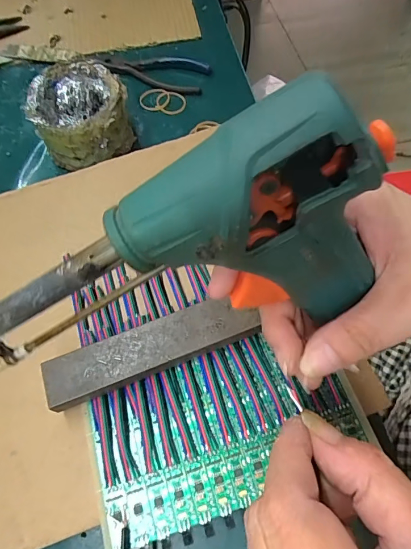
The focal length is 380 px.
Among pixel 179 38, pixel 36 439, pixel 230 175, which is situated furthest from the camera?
pixel 179 38

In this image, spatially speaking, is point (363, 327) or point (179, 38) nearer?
point (363, 327)

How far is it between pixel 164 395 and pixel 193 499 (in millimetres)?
61

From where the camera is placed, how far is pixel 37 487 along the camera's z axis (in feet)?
0.743

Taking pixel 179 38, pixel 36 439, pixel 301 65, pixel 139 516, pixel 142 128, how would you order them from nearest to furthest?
pixel 139 516
pixel 36 439
pixel 142 128
pixel 179 38
pixel 301 65

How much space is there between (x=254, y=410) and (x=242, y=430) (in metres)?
0.014

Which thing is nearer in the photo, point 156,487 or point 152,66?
point 156,487

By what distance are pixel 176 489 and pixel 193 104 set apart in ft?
1.191

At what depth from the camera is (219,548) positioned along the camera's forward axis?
0.781 feet

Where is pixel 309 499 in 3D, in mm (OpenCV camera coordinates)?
(31, 68, 115)

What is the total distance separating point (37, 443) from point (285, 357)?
0.560ft

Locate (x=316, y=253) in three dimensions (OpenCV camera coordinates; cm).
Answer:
(4.2, -0.8, 14.5)

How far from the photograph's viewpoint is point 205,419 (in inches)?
9.35

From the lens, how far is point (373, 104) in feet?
4.718

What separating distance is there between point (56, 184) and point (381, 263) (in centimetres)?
27.1

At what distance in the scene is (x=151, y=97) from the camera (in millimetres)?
420

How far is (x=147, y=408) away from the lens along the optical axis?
24.2 cm

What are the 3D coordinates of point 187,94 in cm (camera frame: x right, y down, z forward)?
(-2.0, -19.6, 41.7)

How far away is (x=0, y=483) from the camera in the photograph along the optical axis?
227 millimetres

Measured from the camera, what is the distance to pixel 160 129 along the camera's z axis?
1.301 feet

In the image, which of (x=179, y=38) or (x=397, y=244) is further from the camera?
(x=179, y=38)

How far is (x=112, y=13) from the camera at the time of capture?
477 millimetres

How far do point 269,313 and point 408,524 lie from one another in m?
0.088
